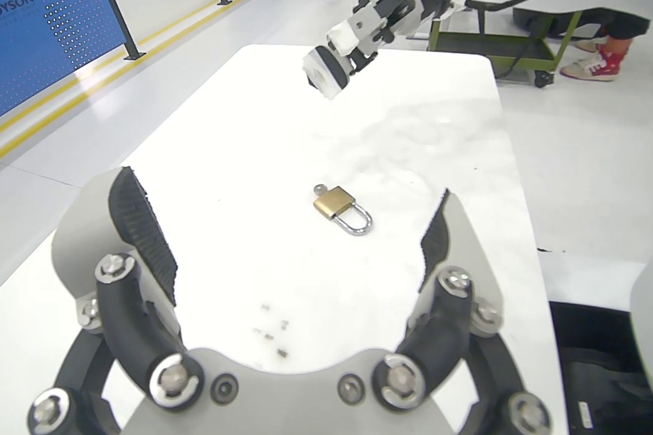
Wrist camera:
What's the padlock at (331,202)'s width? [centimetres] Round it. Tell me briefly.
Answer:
4 cm, roughly.
